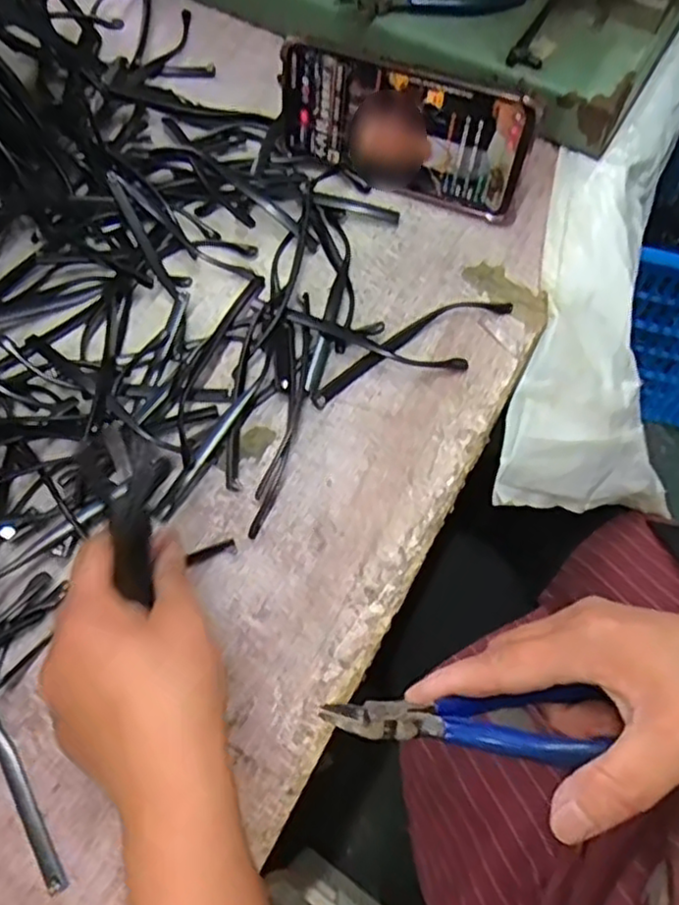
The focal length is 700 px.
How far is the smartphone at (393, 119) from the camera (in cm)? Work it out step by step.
Edges: (279, 84), (529, 151)
Actual size parallel to the image plane ≈ 16.4 cm
Size in the image = √((529 - 279)² + (151 - 84)²) = 259 px
Depth = focal length · actual size / size in the image = 700 · 16.4 / 259 = 44.3 cm
